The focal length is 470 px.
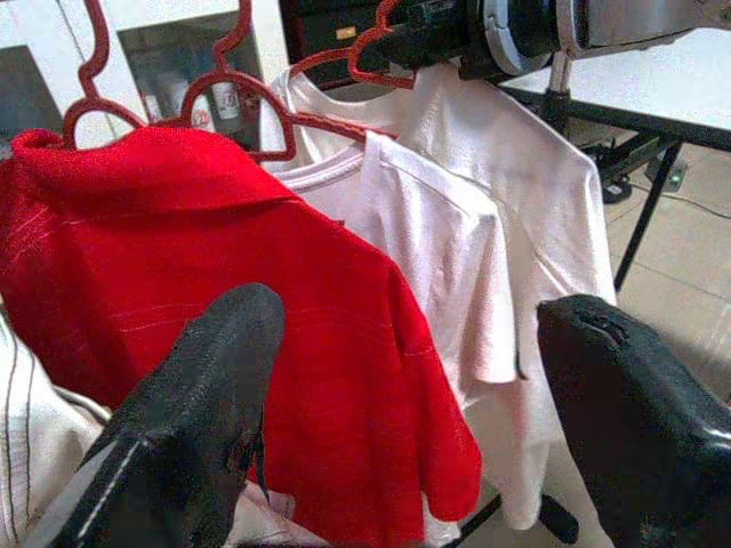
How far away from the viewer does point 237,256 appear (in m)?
0.286

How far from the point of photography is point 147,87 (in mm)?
850

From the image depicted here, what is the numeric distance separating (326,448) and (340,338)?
112 millimetres

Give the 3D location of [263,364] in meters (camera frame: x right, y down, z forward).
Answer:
(-0.020, 0.017, 0.088)

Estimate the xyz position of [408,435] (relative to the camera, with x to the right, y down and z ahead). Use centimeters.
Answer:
(2.8, 11.4, 32.9)

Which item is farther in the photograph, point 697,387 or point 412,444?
point 412,444

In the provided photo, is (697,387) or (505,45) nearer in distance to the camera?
(697,387)

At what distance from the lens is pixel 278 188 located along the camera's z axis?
10.36 inches

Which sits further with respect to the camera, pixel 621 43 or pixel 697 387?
pixel 621 43

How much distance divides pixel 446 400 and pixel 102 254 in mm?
237

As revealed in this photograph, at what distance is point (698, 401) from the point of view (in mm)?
62

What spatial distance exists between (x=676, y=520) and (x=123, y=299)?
312 millimetres

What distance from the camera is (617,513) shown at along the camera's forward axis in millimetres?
72

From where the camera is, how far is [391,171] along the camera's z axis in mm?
305

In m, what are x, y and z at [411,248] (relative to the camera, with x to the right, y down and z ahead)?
(0.029, -0.018, 0.318)

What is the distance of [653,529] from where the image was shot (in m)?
0.064

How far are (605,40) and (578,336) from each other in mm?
238

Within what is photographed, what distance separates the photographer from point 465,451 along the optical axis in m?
0.341

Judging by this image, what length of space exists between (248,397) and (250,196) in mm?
198

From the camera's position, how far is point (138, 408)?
0.061 metres

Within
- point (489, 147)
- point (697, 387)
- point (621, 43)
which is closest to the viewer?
point (697, 387)

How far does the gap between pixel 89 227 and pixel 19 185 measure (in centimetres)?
4.4

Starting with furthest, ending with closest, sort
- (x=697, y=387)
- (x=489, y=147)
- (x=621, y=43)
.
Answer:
(x=489, y=147), (x=621, y=43), (x=697, y=387)
